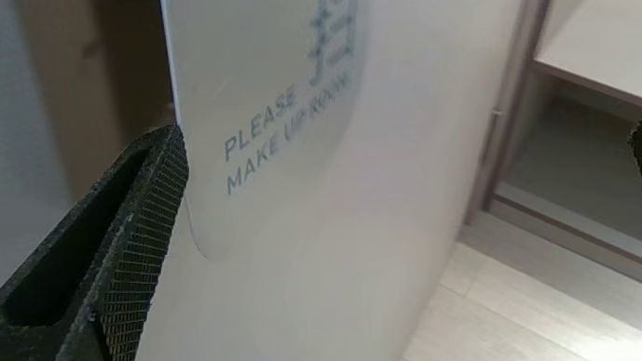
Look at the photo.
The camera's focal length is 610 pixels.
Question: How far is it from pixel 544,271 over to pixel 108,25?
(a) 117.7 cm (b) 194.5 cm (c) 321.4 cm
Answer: (a)

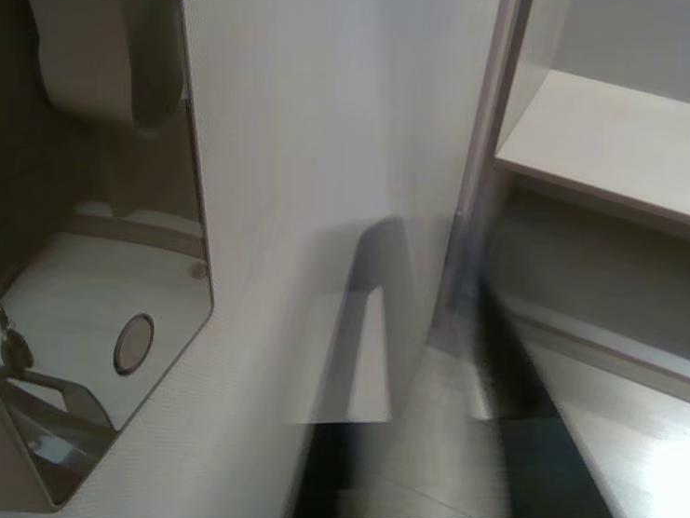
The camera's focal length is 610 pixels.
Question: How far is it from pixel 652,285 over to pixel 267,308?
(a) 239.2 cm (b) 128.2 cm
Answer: (b)

